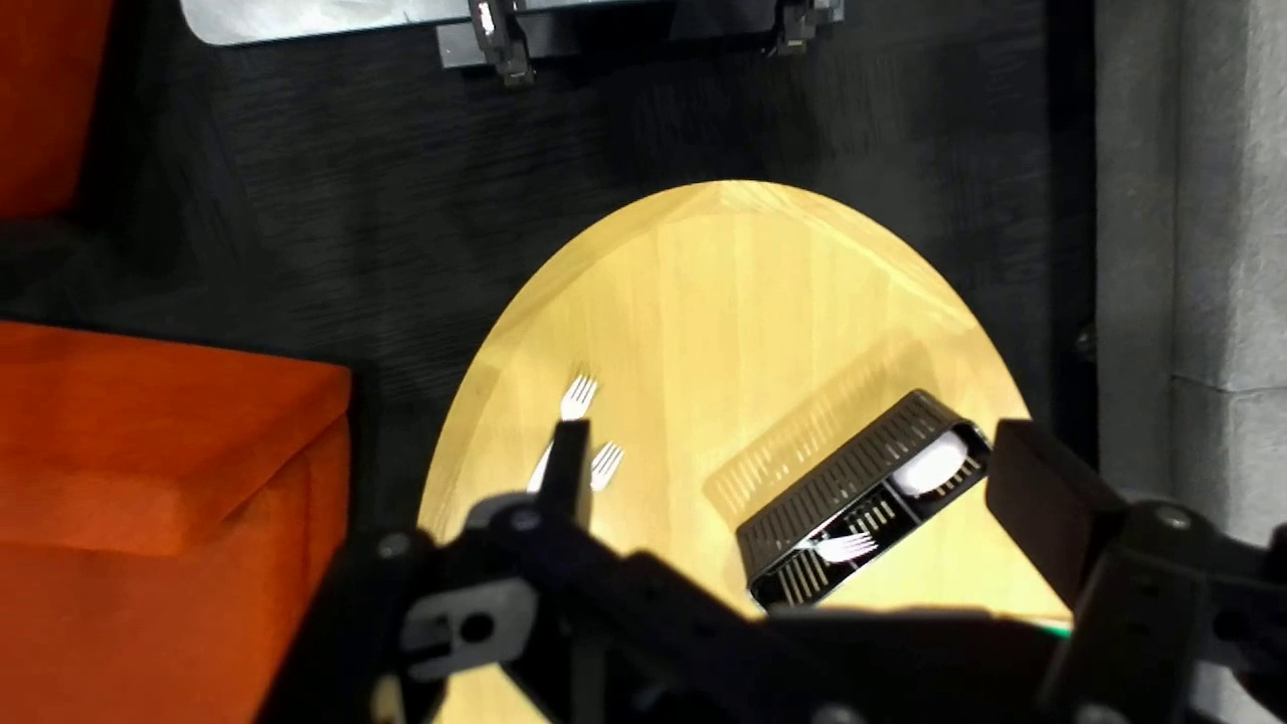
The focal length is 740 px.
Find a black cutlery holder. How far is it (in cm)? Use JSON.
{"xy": [834, 490], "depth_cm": 72.2}
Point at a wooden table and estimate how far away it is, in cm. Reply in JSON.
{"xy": [695, 323], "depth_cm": 74.6}
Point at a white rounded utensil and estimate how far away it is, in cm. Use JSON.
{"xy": [932, 465], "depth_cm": 70.4}
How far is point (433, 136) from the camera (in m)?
1.208
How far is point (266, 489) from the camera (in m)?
0.850
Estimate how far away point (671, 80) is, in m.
1.228
